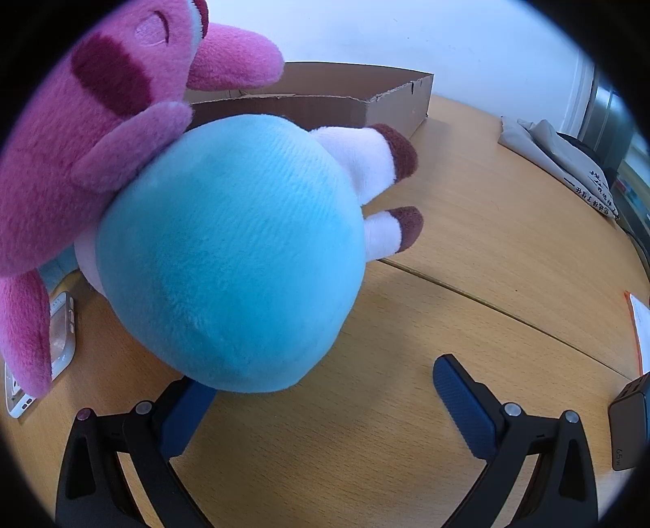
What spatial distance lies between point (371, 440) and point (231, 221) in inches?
3.98

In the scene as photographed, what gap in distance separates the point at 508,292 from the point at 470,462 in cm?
11.2

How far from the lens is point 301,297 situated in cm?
6.1

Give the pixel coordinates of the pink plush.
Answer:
(81,134)

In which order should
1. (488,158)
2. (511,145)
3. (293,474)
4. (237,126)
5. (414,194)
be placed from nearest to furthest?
(237,126) < (293,474) < (414,194) < (488,158) < (511,145)

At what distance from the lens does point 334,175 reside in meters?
0.064

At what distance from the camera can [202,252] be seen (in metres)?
0.050

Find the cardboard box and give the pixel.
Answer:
[401, 101]

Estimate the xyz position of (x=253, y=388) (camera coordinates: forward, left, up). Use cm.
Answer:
(6.8, 2.2, -3.2)

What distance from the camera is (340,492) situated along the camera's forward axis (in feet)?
0.256

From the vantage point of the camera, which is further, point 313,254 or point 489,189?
point 489,189

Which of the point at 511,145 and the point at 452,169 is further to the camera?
the point at 511,145

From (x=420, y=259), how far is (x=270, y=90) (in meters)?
0.533

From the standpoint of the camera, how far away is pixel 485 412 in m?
0.061

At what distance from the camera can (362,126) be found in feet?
0.440

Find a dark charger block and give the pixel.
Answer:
(629,426)

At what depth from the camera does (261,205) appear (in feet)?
0.176

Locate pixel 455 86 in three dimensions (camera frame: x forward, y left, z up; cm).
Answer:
(53.3, -40.9, 62.0)

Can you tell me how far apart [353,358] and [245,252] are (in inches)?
3.26

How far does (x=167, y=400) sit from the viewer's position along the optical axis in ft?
0.219

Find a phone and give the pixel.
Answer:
[61,345]
